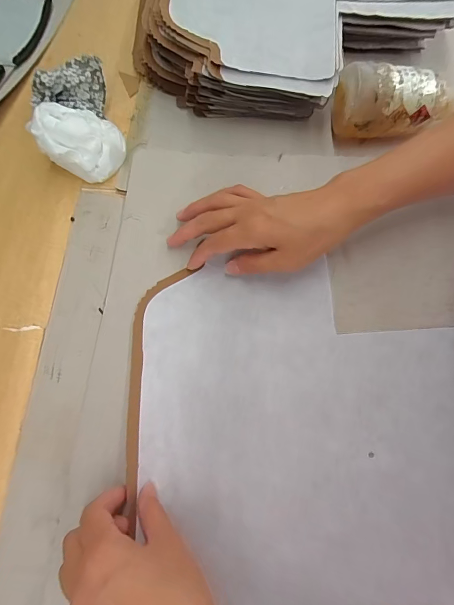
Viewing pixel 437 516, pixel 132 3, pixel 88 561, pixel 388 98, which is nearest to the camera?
pixel 88 561

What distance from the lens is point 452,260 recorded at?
0.33m

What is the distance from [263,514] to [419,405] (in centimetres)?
15.9

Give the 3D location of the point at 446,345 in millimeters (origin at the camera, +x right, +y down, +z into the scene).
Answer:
(195, 38, 302)

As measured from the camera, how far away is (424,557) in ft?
0.84

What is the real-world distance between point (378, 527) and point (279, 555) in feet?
0.26

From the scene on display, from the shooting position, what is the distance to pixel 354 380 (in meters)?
0.30

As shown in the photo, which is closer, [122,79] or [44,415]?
[44,415]

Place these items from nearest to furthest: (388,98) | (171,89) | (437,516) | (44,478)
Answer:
1. (437,516)
2. (44,478)
3. (388,98)
4. (171,89)

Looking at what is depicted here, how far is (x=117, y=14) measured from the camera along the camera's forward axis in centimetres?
45.2

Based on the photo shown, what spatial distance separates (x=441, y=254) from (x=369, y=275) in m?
0.07

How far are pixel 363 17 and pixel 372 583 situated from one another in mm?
525

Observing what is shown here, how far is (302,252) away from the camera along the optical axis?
0.928 feet

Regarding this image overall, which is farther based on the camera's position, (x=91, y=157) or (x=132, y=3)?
(x=132, y=3)

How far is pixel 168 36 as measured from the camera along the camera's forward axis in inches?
14.07

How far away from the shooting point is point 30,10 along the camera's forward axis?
45.1cm

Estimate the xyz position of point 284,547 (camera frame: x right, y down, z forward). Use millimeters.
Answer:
(45, 192, 266)

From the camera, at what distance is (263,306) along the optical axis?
0.33 m

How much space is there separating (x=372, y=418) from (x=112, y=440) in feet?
0.74

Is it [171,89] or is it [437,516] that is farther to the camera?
[171,89]

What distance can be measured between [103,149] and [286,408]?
1.050ft

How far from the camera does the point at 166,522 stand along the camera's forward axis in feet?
0.79

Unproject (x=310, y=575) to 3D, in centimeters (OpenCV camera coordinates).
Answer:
(6.4, 20.7, 25.8)
